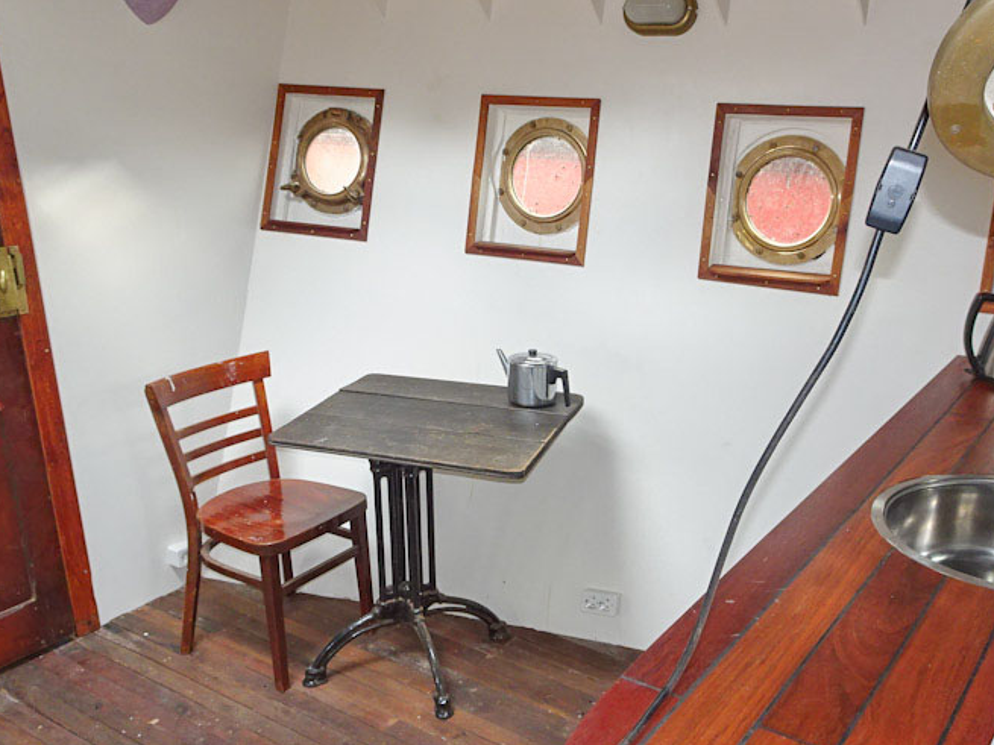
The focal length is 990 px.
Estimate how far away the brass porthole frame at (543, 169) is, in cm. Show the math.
Edge pixels: (543, 117), (544, 235)
True size ≈ 33.4 cm
Size in pixels = √((544 − 543)² + (235 − 117)²) = 118 px
Distance = focal length × true size ÷ size in pixels = 990 × 33.4 ÷ 118 = 280.2 cm
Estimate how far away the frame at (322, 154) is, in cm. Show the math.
Edge pixels: (349, 109), (316, 211)
True size ≈ 32.8 cm
Size in pixels = √((349 − 316)² + (211 − 109)²) = 107 px
Distance = focal length × true size ÷ size in pixels = 990 × 32.8 ÷ 107 = 303.5 cm
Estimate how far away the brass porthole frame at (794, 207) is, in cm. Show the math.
Edge pixels: (788, 134), (788, 265)
True size ≈ 33.6 cm
Size in pixels = 265 − 134 = 131 px
Distance = focal length × true size ÷ size in pixels = 990 × 33.6 ÷ 131 = 253.9 cm
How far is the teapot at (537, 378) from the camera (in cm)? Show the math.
Edge pixels: (497, 349), (568, 404)
True size ≈ 23.9 cm
Size in pixels = √((568 − 497)² + (404 − 349)²) = 90 px
Distance = focal length × true size ÷ size in pixels = 990 × 23.9 ÷ 90 = 262.9 cm
